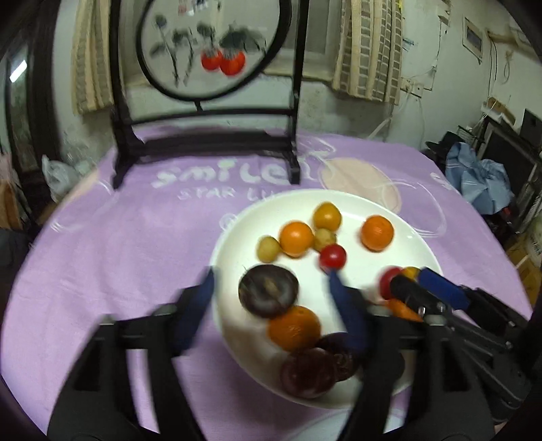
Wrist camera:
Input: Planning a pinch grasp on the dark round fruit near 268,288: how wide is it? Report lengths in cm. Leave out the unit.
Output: 4.5
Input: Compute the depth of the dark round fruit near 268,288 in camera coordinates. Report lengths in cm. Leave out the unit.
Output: 14.9
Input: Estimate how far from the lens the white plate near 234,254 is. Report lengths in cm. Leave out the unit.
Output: 20.8
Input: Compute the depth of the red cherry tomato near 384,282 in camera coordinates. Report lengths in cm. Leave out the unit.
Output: 18.1
